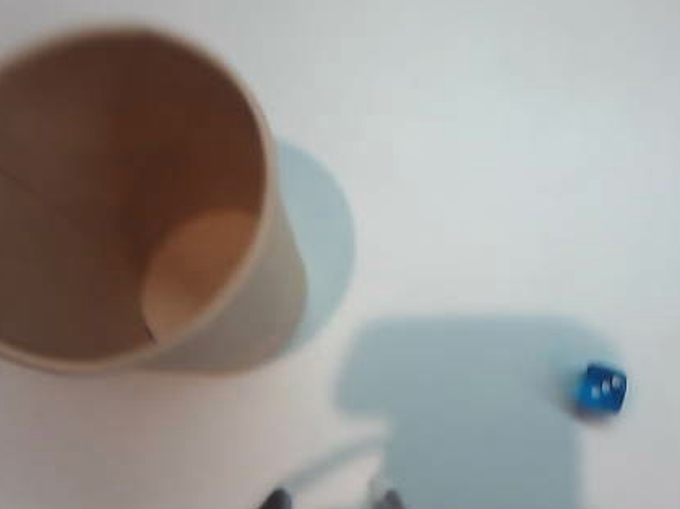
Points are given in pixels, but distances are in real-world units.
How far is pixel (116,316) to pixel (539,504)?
Best guess: 13.9 cm.

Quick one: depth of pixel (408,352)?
The camera is 24.2 cm from pixel (408,352).

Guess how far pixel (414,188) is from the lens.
About 25.6 cm from the camera.

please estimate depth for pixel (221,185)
About 24.0 cm.

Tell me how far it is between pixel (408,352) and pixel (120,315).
About 9.0 cm, straight-line.

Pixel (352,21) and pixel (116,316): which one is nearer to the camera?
I'd say pixel (116,316).

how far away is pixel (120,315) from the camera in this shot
Somewhere near 23.4 cm.

